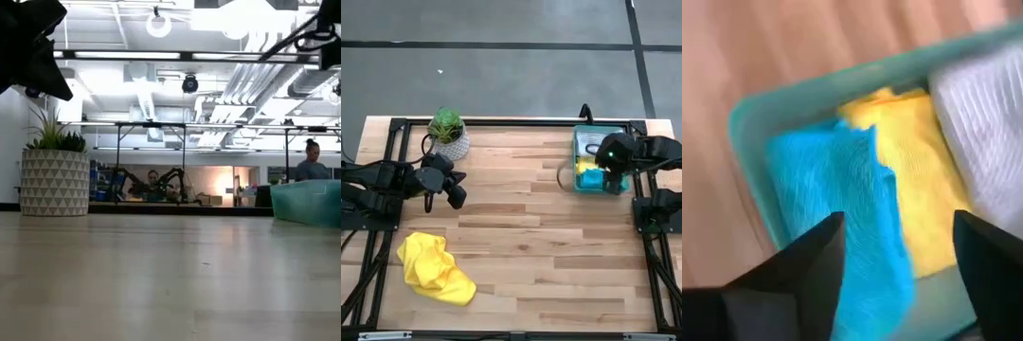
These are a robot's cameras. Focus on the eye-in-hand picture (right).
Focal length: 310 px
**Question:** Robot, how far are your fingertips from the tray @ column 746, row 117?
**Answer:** Looks like 174 mm.

